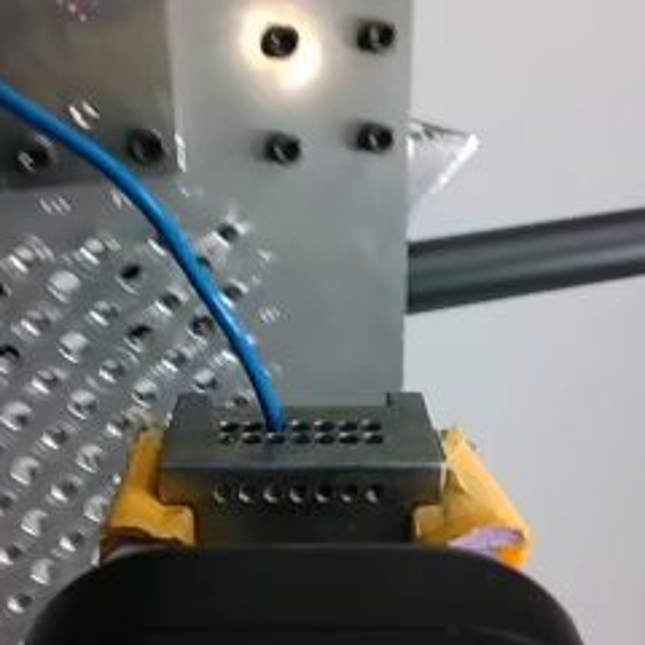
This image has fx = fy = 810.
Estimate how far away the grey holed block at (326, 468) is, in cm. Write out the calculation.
Physical size ≈ 4.2 cm
Opposite edges: (157, 468), (444, 468)
Apparent size = 444 − 157 = 287 px
Distance = focal length × physical size ÷ apparent size = 810 × 4.2 ÷ 287 = 11.9 cm
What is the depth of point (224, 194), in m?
0.246
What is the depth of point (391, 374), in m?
0.290
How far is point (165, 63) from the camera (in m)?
0.223
